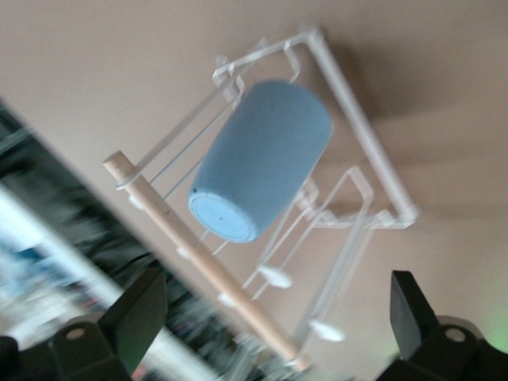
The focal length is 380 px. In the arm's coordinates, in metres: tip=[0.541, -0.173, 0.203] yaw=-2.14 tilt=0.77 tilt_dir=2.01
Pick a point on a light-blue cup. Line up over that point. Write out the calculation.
Light-blue cup: pixel (262, 161)
Going straight down, the gripper lands at: (407, 72)
Offset right in the picture ≈ -0.053 m
Offset up in the picture ≈ -0.006 m
Picture right, in the arm's axes = (cos(yaw), sin(yaw)) = (cos(-2.14), sin(-2.14)) = (-0.539, -0.842)
Picture up, in the arm's axes = (-sin(yaw), cos(yaw)) = (0.842, -0.539)
Move = offset right × picture right + offset up × picture up = -0.053 × (-0.539, -0.842) + (-0.006) × (0.842, -0.539) = (0.024, 0.048) m
Goal = tip + move = (0.541, -0.173) + (0.024, 0.048) = (0.565, -0.125) m
Distance to move = √(0.024² + 0.048²) = 0.054 m
Lined up before the move (within 0.02 m)? 0.054 ≥ 0.02, so no
